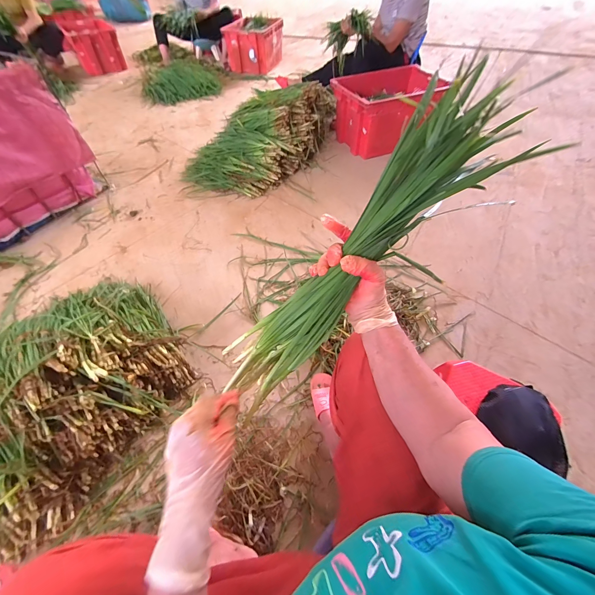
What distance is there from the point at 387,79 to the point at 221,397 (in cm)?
224.6

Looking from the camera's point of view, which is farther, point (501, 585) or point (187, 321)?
point (187, 321)

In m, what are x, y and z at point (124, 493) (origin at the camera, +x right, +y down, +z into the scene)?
(-0.451, 0.511, 0.728)

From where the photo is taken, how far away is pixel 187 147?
1767 mm

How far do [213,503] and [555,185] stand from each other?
83.13 inches

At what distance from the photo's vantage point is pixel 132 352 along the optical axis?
2.607 feet

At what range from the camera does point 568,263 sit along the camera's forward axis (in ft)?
3.97

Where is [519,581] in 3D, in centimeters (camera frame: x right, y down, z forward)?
(14.4, 18.4, 18.1)

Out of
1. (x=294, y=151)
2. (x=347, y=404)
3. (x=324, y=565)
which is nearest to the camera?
(x=324, y=565)

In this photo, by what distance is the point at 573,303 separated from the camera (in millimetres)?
1099

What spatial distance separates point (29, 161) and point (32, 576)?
57.91 inches

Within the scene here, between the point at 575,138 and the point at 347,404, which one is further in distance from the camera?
the point at 575,138

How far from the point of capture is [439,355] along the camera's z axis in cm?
93.4

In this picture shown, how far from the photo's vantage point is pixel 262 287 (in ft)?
3.64

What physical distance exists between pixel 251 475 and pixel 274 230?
0.97m

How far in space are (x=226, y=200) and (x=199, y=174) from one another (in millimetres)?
273

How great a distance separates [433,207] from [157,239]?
119.3 centimetres

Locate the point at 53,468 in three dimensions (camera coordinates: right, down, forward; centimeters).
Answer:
(-59.2, 41.6, 68.0)

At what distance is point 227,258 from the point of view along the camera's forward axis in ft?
3.96

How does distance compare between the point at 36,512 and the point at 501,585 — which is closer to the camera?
the point at 501,585

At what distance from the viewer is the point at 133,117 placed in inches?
82.61

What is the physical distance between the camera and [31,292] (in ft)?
3.63

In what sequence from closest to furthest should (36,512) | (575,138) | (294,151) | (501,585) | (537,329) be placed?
(501,585) → (36,512) → (537,329) → (294,151) → (575,138)
